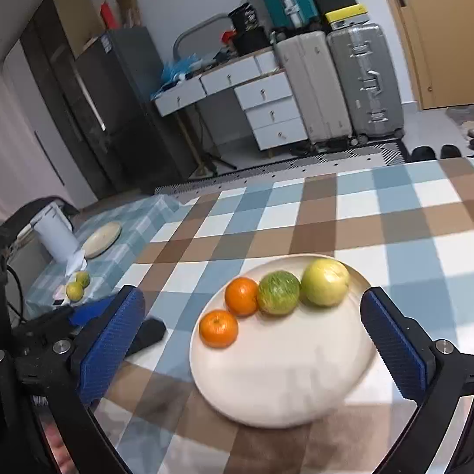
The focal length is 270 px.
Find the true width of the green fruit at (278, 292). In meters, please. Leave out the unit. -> 0.043
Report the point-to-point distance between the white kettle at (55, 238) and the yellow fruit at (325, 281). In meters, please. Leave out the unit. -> 1.099
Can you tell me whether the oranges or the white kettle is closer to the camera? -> oranges
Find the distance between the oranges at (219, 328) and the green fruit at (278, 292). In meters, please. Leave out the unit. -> 0.072
